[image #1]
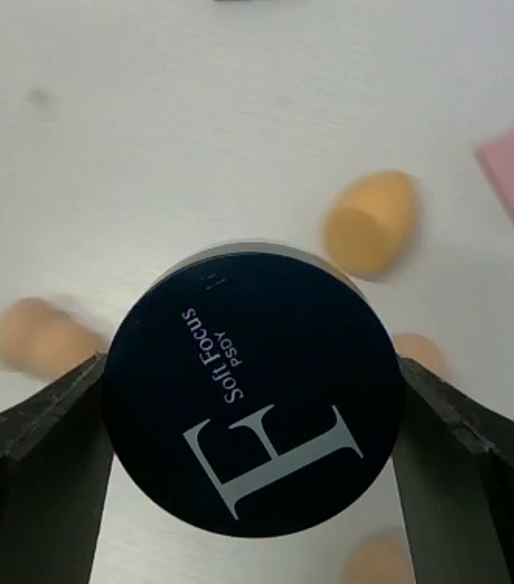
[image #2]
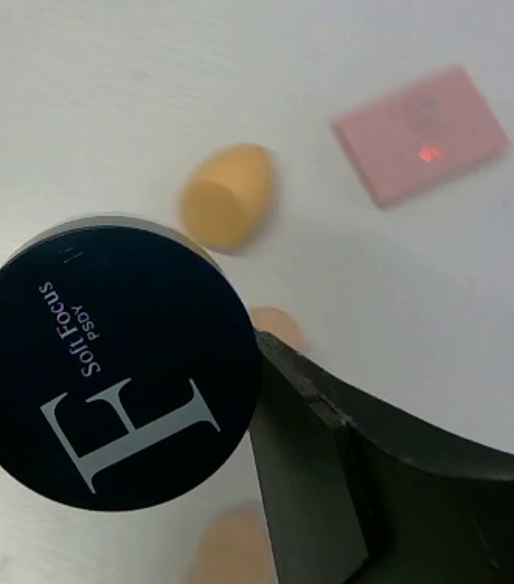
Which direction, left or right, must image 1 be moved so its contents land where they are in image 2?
left
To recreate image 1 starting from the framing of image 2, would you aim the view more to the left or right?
left
